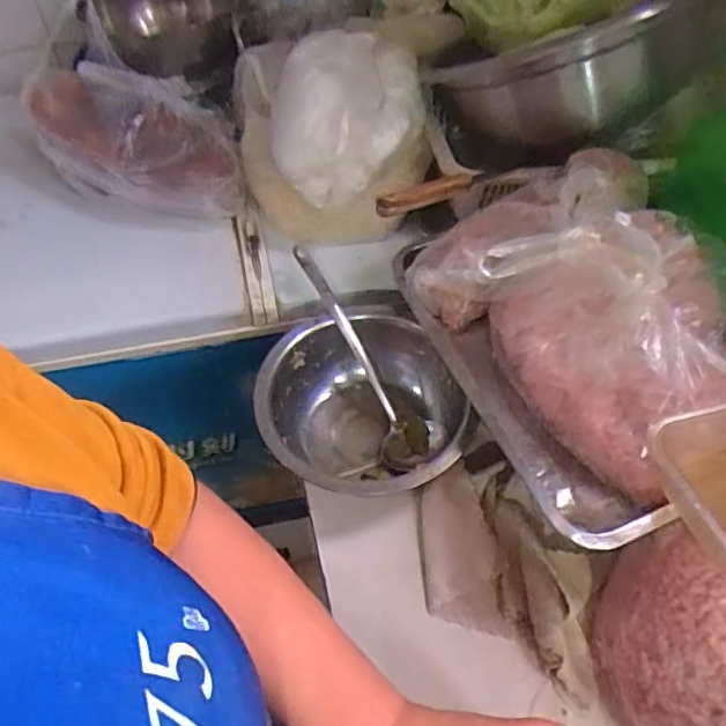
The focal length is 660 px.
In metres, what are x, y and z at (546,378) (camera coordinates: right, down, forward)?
(0.169, 0.014, 0.604)

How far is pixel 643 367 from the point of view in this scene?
1.776 feet

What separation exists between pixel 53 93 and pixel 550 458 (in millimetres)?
715

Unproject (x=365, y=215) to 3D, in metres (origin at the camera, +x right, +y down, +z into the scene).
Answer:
(0.003, -0.175, 0.778)

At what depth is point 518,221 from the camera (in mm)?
625

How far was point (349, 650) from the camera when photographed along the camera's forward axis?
42.7 cm

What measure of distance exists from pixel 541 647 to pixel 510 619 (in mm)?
39

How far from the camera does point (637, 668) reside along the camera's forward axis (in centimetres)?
52.9

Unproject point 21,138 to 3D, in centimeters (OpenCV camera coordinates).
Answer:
(-44.0, -28.9, 84.4)

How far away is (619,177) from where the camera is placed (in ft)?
2.024

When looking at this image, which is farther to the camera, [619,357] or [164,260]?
[164,260]

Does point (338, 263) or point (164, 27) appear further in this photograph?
point (164, 27)

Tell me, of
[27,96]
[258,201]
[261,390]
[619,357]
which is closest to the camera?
[619,357]

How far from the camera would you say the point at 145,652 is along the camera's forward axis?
0.831ft

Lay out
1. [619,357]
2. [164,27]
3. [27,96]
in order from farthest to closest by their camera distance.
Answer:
[164,27] → [27,96] → [619,357]

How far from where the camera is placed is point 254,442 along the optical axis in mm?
963

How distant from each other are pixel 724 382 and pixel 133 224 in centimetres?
69.4

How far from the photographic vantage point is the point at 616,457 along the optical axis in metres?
0.548

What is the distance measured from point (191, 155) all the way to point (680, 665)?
685 mm

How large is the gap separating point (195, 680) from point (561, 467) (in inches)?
16.15

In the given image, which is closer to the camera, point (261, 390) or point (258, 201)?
point (261, 390)

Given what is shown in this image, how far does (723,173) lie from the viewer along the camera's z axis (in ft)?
2.191

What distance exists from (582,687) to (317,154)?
57.9 cm
